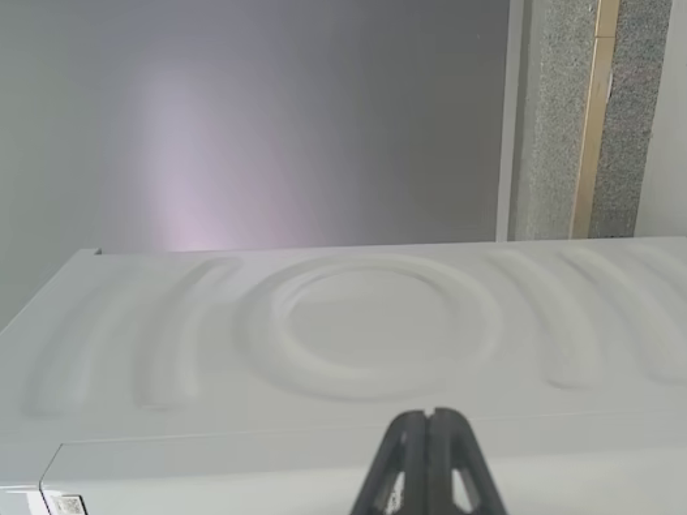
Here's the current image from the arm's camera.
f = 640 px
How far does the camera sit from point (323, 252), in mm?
816 millimeters, roughly.
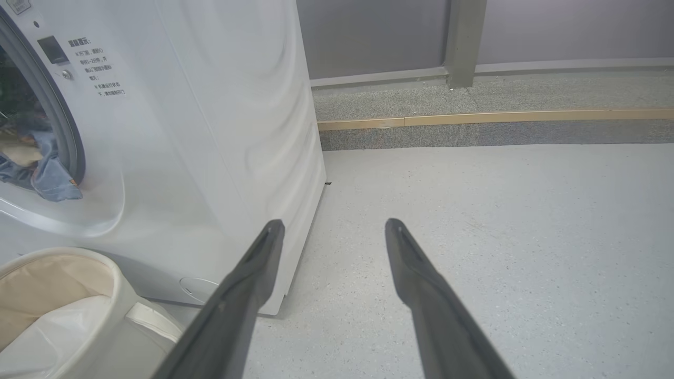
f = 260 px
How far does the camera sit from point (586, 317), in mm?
417 millimeters, roughly.
